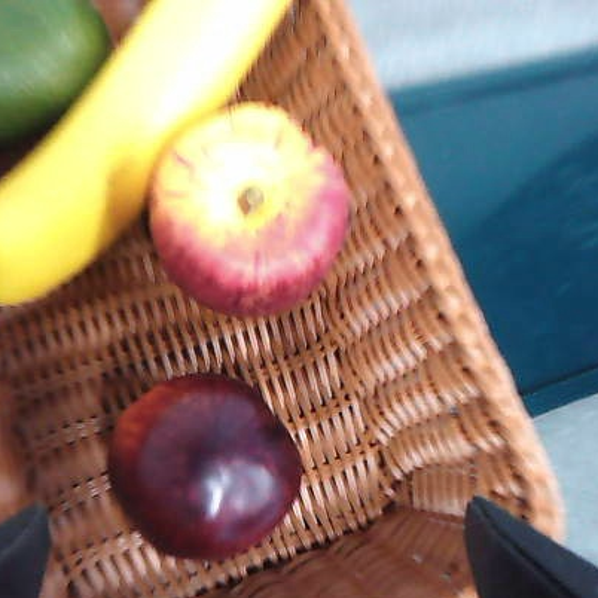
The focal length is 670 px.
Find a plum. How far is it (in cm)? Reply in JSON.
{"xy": [206, 466], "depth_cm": 19.9}
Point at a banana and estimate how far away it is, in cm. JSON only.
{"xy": [92, 156], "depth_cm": 23.3}
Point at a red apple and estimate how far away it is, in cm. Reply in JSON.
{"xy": [249, 209], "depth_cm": 22.0}
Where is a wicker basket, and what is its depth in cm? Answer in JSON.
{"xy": [427, 342], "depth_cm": 24.5}
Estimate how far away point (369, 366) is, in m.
0.269
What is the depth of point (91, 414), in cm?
25.7
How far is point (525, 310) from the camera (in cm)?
30.8
